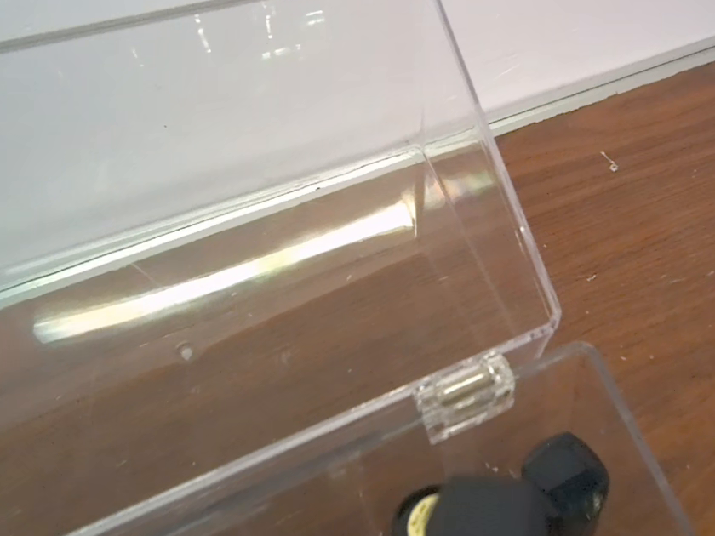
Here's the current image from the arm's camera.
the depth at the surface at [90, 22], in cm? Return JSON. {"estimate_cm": 30.2}
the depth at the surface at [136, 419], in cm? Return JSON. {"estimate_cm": 26.7}
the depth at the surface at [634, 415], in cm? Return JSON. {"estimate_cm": 21.2}
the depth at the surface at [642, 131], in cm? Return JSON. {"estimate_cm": 33.1}
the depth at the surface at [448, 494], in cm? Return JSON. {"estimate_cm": 7.9}
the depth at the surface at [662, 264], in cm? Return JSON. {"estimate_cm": 25.8}
